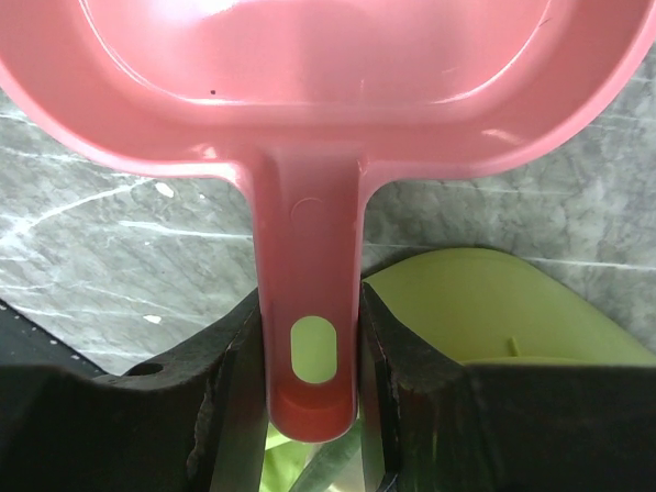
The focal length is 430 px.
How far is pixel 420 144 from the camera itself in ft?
0.337

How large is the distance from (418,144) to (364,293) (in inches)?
1.82

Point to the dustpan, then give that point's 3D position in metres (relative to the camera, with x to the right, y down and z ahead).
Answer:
[323,54], at (-0.001, -0.050, 0.111)

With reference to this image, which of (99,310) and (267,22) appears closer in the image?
(267,22)

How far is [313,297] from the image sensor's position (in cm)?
11.2

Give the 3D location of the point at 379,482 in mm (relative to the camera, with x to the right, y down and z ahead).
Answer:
(9, 40, 73)

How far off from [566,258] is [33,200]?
24.8 cm

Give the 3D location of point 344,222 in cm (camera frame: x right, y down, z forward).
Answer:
(0.4, -0.6, 10.4)

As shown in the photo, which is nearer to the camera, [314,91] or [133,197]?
[314,91]

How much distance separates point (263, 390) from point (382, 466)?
5.5 cm

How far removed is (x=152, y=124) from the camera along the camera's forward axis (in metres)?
0.111

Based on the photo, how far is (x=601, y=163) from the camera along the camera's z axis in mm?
168

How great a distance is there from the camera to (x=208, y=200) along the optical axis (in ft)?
0.608

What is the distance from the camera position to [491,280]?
0.572 feet

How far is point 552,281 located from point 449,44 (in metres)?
0.134

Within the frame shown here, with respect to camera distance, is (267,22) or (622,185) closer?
(267,22)

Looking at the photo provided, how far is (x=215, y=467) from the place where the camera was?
71 mm

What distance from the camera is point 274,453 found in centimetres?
20.9
